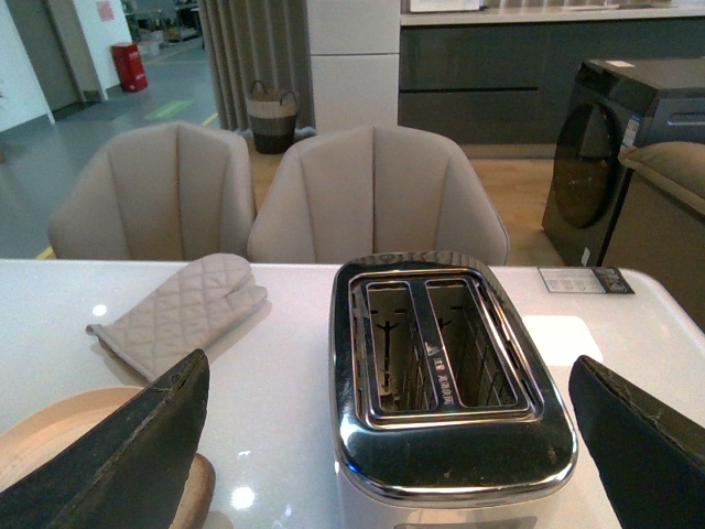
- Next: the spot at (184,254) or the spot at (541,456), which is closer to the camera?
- the spot at (541,456)
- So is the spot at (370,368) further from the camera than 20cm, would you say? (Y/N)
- Y
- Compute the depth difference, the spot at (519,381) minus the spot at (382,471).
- approximately 6cm
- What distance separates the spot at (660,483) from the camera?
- approximately 7cm
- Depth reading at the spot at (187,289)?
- approximately 68cm
